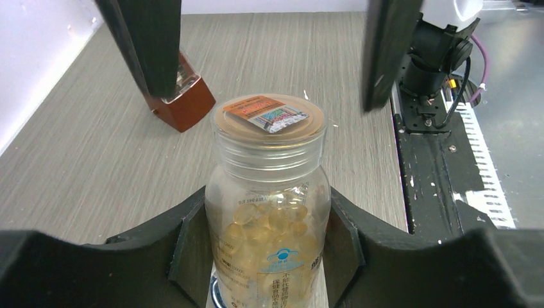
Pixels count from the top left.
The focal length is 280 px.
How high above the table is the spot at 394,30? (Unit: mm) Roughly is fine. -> 337
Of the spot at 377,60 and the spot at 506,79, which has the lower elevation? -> spot at 506,79
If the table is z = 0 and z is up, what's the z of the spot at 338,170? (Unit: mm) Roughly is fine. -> 0
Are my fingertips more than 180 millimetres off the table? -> Yes
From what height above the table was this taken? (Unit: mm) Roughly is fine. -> 378
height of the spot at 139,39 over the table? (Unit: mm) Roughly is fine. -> 336
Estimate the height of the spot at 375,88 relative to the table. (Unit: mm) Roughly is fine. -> 324
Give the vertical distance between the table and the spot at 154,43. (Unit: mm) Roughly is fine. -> 331
